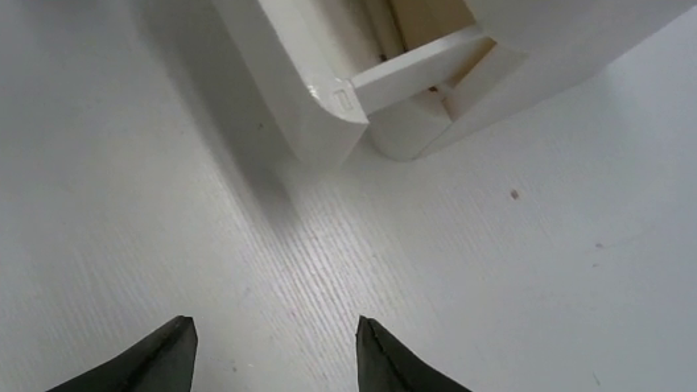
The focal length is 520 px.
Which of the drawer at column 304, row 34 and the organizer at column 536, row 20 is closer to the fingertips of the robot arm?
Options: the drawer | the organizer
the drawer

